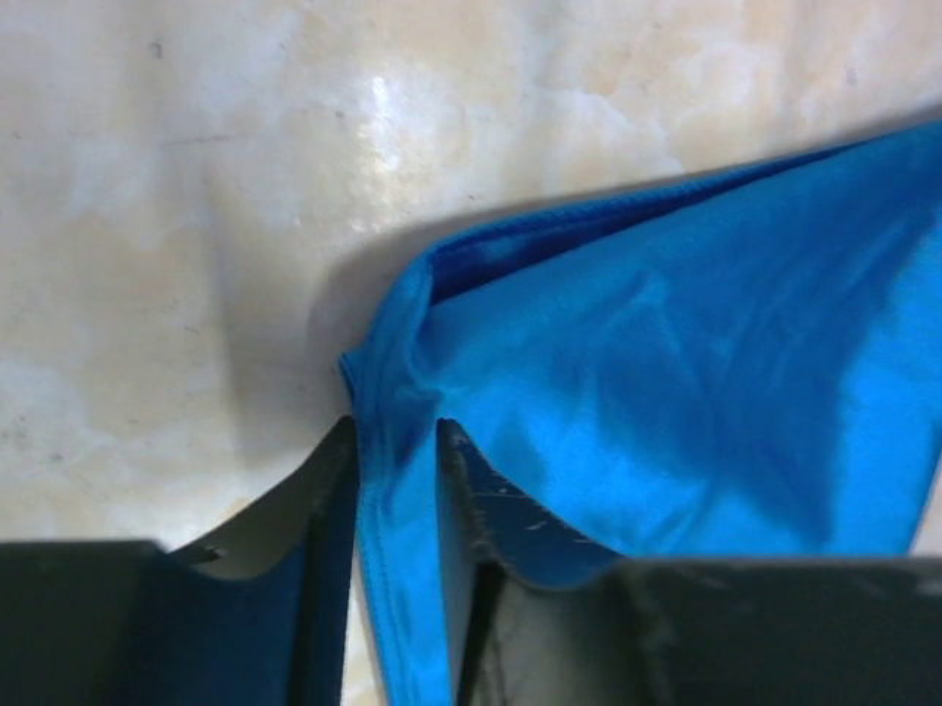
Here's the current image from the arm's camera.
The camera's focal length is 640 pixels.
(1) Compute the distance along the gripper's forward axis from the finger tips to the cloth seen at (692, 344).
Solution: About 4.3 centimeters along the axis.
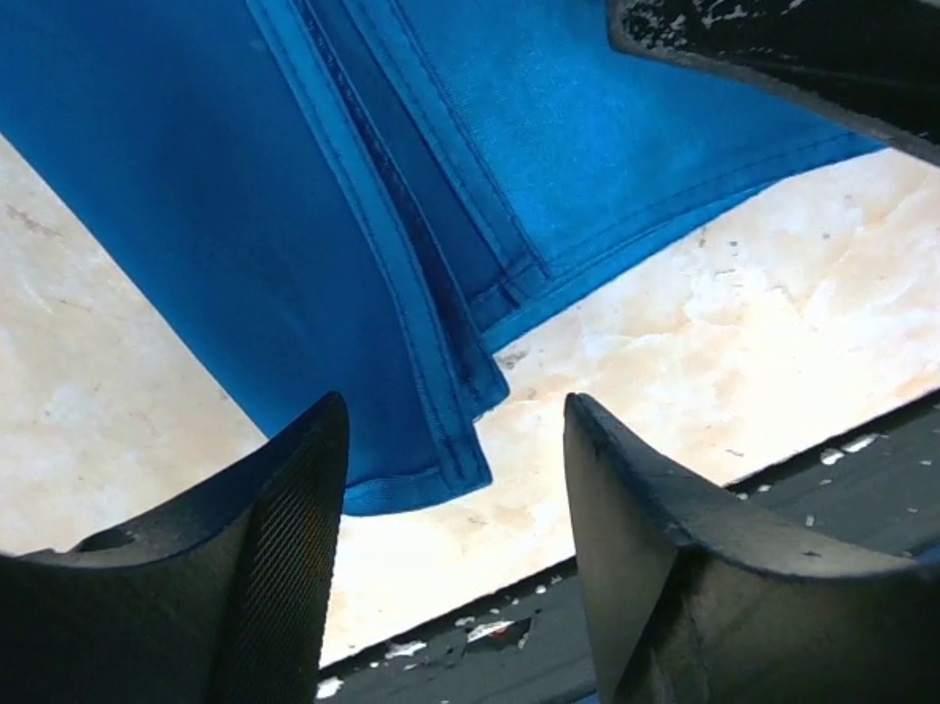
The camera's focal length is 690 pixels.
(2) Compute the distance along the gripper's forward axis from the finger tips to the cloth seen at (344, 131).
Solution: About 3.8 centimeters along the axis.
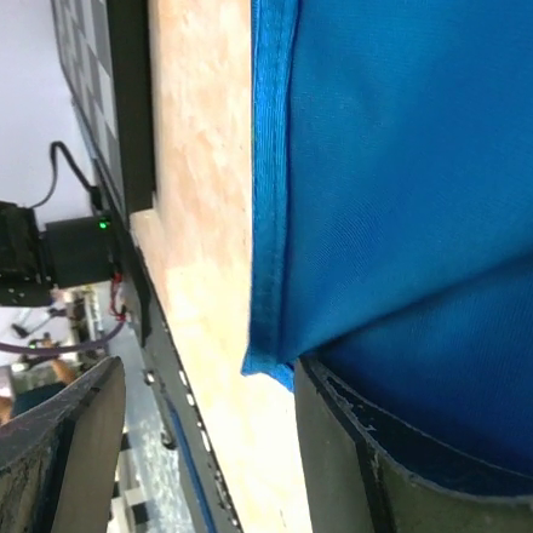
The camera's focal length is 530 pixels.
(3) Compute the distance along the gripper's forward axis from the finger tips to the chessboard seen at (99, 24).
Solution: About 19.8 centimeters along the axis.
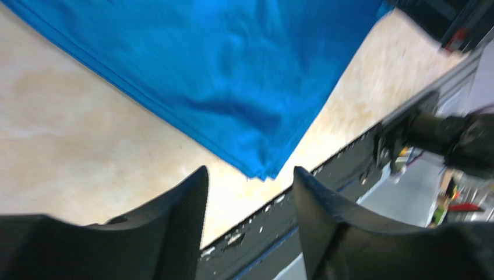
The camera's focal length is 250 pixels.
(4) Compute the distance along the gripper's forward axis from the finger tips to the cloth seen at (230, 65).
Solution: About 8.1 centimeters along the axis.
